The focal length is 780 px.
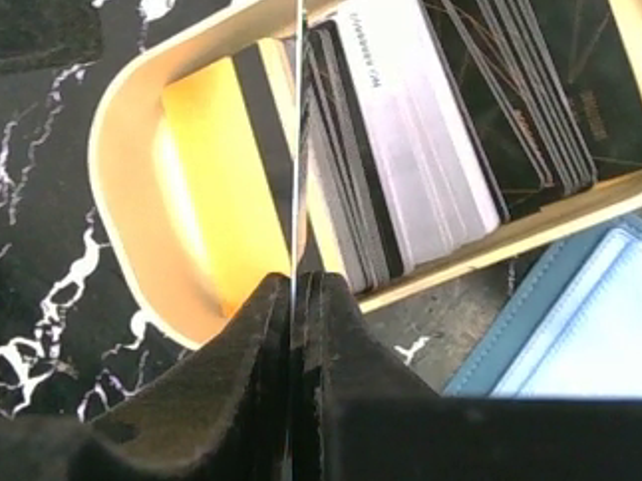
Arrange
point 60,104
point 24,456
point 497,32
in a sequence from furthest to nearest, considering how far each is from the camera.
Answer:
1. point 60,104
2. point 497,32
3. point 24,456

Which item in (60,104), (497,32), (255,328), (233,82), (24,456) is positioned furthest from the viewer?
(60,104)

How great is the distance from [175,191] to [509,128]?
117 millimetres

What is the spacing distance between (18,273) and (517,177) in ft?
0.684

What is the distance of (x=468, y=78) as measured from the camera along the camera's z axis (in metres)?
0.235

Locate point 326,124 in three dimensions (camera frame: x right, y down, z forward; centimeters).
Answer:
(0.2, -3.7, 24.9)

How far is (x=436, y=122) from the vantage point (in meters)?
0.239

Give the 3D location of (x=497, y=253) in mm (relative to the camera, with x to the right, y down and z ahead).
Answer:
(49, 3, 216)

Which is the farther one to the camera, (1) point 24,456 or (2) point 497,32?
(2) point 497,32

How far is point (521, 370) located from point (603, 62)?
10.0 cm

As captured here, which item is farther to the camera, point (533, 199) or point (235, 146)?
point (235, 146)

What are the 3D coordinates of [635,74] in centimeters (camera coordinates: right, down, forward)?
(9.2, -4.9, 22.4)

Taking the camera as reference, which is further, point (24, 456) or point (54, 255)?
point (54, 255)

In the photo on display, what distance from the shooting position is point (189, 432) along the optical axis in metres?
0.075

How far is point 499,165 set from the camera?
234 mm

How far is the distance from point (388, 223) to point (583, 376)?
7.8 cm

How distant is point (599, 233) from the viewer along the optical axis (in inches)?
9.63

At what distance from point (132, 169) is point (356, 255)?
0.082 m

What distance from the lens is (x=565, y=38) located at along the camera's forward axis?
229 millimetres

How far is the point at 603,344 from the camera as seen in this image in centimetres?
24.3

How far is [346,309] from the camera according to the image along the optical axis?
120 millimetres

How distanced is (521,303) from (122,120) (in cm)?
14.4

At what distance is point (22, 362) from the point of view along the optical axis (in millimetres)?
330
